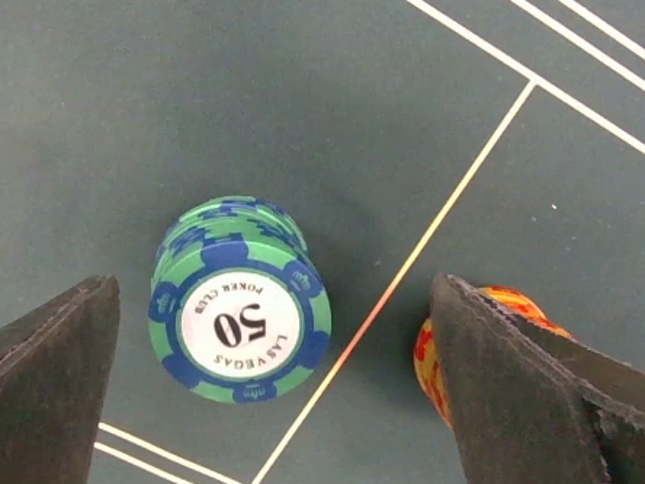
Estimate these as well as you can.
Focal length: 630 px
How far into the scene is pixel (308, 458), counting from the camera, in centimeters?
20.4 cm.
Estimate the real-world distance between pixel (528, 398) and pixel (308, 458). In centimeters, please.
12.2 cm.
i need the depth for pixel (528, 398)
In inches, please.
3.8 in.
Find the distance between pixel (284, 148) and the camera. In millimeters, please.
165 mm.
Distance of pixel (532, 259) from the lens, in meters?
0.184 m.
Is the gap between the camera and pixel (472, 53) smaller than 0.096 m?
No.
